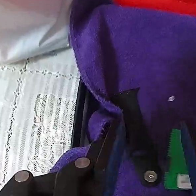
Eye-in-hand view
> Please compute the straight-line distance between the spot at pixel column 174, row 17 and the spot at pixel column 91, row 1. Report lengths in inches. Just the number.
3.5
> Please compute the straight-line distance between the spot at pixel column 113, row 73 and the spot at pixel column 113, row 163. Report lengths in inches. Just the number.
4.7
> Please compute the straight-line distance between the spot at pixel column 164, row 148 and the spot at pixel column 25, row 114. Report lengths in inches. Just the number.
5.4
